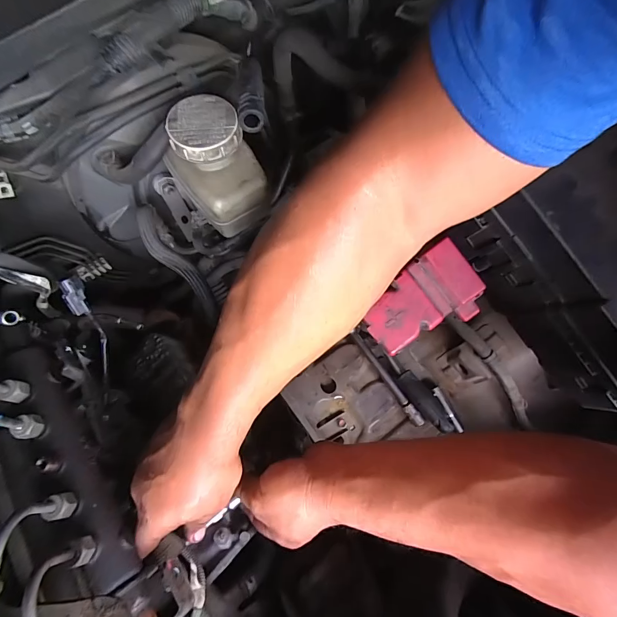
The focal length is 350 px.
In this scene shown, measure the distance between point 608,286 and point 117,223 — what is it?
46.1 cm

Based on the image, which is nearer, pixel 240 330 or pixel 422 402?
pixel 240 330

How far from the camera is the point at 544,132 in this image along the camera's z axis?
162 mm

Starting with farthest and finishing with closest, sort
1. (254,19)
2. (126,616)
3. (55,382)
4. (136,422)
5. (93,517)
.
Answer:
(136,422)
(254,19)
(55,382)
(93,517)
(126,616)

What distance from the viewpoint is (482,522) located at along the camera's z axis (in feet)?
0.771

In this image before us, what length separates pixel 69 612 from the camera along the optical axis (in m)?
0.211

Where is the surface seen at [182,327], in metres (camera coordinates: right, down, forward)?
(-0.207, 0.031, 0.582)

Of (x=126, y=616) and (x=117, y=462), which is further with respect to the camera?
(x=117, y=462)

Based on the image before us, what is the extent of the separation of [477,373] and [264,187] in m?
0.324

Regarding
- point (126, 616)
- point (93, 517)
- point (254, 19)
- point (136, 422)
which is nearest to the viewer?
point (126, 616)

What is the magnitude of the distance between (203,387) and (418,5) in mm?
383

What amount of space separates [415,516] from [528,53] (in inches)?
11.07

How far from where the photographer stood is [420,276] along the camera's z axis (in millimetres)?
295

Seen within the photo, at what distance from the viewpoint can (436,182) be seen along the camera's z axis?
0.193 m

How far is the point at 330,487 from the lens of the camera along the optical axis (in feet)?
0.954

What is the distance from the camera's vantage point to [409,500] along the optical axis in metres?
0.263

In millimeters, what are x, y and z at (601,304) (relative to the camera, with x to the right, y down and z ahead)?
(224, -3, 271)

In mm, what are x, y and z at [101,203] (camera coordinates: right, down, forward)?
(-215, -109, 369)

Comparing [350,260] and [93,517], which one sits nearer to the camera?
[350,260]

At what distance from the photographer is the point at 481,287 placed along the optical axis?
0.287 m

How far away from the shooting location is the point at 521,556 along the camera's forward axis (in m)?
0.223

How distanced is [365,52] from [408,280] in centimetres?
22.9

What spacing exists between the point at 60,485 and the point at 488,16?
0.398 meters
